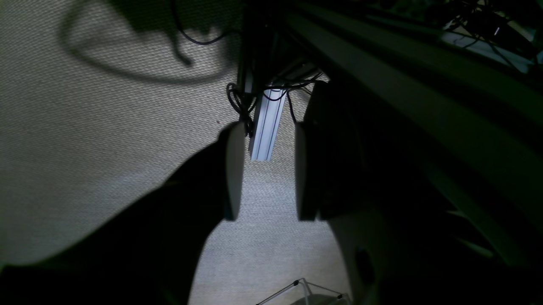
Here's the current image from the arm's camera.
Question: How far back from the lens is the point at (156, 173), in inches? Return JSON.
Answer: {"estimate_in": 33.0}

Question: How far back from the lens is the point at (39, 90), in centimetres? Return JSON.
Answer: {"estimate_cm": 61.8}

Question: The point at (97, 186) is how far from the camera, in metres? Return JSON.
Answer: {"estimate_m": 0.837}

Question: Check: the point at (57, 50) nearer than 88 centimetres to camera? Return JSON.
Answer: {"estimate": true}

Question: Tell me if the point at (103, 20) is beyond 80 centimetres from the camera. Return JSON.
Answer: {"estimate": false}

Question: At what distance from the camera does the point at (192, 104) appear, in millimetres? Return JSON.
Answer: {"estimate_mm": 702}

